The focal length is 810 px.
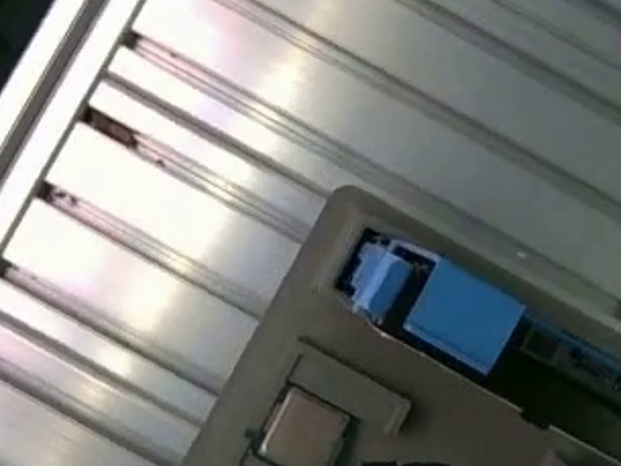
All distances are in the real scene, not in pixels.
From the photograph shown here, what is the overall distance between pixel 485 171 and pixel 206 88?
0.136m

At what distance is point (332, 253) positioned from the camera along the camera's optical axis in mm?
354

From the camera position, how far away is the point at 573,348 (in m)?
0.217

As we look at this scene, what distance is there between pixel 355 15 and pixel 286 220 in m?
0.101

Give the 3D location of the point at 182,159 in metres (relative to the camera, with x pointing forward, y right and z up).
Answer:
(0.378, -0.059, 0.034)

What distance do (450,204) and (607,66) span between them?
0.100 meters

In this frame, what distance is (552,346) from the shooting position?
0.217 meters

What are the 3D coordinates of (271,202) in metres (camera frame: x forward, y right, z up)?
(0.374, -0.017, 0.014)

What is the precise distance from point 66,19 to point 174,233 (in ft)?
0.363

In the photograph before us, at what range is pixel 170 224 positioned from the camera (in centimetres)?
37.5

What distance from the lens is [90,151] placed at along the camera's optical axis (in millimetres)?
375

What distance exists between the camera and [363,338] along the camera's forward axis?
36.4 cm

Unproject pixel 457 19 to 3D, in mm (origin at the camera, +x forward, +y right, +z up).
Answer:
(374, 69, 101)

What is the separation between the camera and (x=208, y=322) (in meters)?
0.375

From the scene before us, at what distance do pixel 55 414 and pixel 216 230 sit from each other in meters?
0.111

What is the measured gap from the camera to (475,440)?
36.5 cm

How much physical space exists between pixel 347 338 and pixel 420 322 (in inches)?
6.04

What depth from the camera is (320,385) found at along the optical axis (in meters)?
0.358
